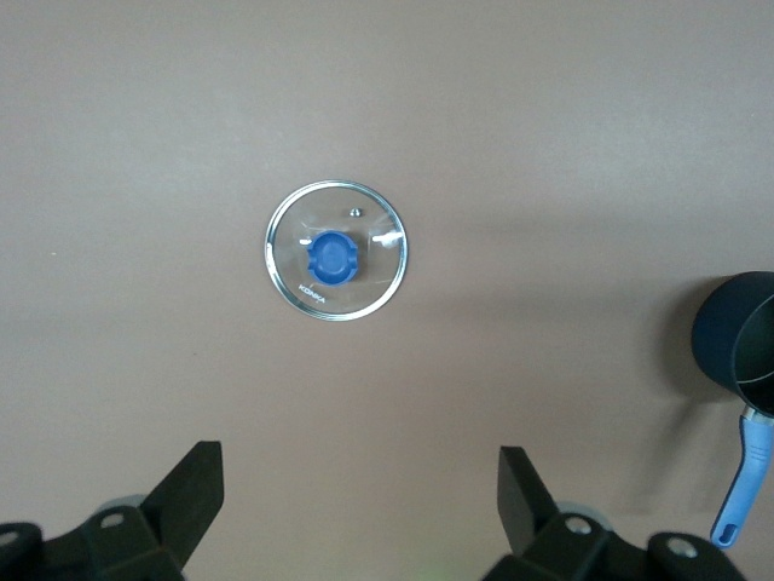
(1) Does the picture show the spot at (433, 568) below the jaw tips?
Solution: Yes.
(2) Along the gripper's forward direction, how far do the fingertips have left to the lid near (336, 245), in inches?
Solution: About 14.4 in, forward only.
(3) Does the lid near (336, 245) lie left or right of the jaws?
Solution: It's left for the lid near (336, 245).
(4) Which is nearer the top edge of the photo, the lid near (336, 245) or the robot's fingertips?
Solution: The lid near (336, 245) is nearer the top of the photo than the robot's fingertips.
